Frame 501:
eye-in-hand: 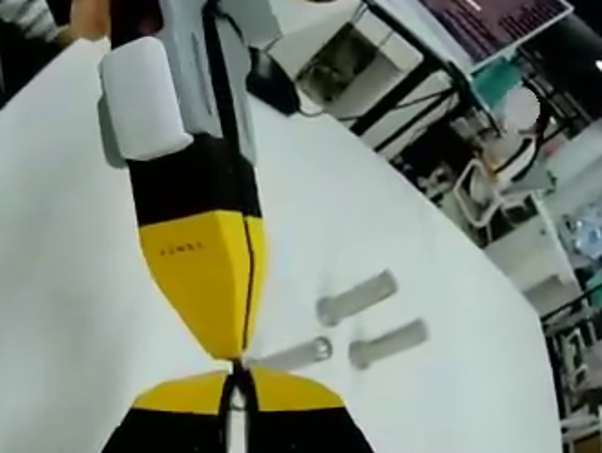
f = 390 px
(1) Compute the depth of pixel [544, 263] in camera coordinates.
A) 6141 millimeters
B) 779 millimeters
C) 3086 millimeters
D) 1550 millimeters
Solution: C)
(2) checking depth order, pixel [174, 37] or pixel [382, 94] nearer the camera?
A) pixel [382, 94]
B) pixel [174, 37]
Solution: B)
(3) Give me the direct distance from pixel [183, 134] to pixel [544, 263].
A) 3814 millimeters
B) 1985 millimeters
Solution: A)
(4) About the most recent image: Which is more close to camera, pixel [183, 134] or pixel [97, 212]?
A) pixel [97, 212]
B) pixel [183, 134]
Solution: B)
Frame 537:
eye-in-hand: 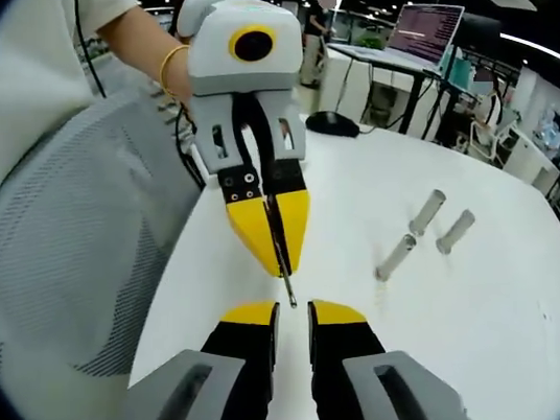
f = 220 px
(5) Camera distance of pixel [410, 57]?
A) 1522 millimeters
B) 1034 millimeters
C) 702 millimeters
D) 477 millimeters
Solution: D)
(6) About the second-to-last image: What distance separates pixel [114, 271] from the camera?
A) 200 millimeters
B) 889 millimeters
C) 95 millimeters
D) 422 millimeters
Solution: A)
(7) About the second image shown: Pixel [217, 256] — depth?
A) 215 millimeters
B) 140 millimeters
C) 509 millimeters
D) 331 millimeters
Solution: A)
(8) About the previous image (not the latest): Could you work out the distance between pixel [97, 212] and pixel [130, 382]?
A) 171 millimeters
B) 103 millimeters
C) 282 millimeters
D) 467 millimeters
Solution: B)
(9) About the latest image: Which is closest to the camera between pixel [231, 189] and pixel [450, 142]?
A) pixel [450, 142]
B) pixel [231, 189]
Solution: B)
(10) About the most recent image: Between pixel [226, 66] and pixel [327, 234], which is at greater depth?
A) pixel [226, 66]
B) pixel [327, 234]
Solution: B)
